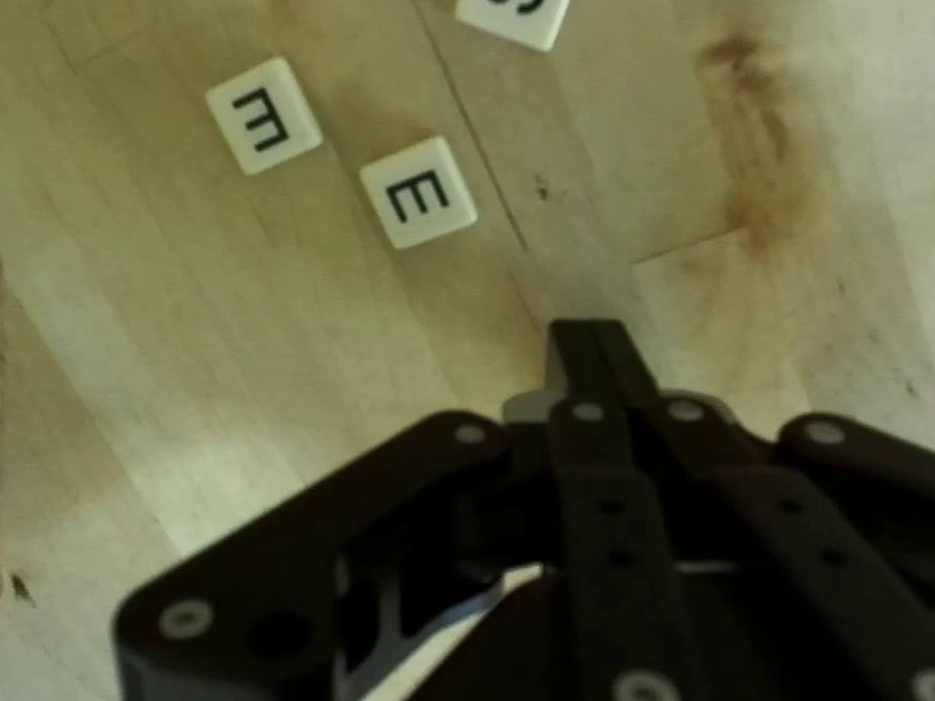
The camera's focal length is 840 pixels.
Estimate the similar tile's real width, not how big it looks in the image. (in centimetres)
1.9 cm
